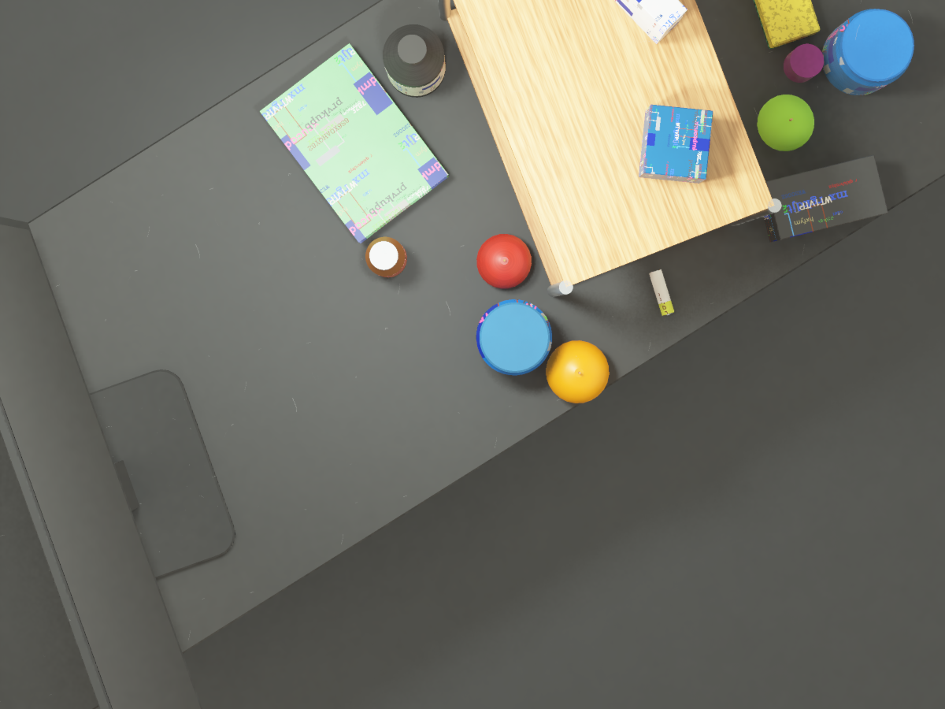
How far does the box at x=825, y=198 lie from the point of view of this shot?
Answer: 2.03 m
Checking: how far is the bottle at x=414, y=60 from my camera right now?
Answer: 1.94 m
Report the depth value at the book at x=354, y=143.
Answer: 2.06 m
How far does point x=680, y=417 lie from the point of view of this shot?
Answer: 2.78 m
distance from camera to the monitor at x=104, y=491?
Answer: 1.90 m
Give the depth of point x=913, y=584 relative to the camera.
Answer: 2.78 m
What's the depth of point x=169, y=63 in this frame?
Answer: 2.77 m
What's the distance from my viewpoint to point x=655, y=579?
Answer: 2.78 m
